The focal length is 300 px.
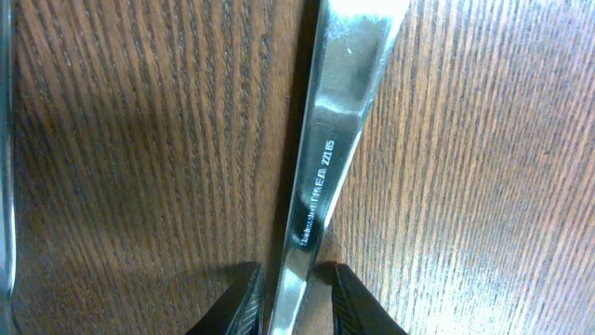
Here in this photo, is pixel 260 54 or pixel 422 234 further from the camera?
pixel 422 234

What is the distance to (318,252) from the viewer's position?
93mm

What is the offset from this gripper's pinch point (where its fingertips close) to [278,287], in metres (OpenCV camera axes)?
(-0.005, 0.004, 0.002)

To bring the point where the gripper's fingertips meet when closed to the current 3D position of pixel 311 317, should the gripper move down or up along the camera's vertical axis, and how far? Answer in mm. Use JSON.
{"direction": "down", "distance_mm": 18}

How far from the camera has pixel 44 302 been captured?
9.6 centimetres

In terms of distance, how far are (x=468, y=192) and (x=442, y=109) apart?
27 millimetres

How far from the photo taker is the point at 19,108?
0.073 meters

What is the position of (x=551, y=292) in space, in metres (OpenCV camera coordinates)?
(0.091, 0.045, 0.106)

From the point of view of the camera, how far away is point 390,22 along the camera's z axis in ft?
0.224

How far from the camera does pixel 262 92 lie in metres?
0.074

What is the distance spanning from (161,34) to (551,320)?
15.9 cm

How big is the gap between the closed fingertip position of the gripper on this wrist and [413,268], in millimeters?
39

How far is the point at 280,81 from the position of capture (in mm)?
74

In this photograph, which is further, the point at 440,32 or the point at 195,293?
the point at 195,293

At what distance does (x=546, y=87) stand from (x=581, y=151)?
2.4 cm

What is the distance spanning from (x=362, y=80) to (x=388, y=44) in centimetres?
1.0

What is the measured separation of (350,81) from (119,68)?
0.054m

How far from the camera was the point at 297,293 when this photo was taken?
9.8cm

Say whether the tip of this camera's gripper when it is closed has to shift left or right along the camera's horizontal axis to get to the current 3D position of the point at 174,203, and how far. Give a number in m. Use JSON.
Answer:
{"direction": "left", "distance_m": 0.034}

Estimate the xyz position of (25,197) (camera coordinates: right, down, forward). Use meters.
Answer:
(-0.074, 0.009, 0.082)

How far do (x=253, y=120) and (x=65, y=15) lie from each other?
4.7 centimetres

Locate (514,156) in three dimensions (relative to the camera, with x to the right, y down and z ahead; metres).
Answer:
(0.062, -0.003, 0.084)

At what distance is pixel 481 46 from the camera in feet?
0.239

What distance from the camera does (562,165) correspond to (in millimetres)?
86

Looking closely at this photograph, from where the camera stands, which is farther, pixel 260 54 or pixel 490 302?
pixel 490 302
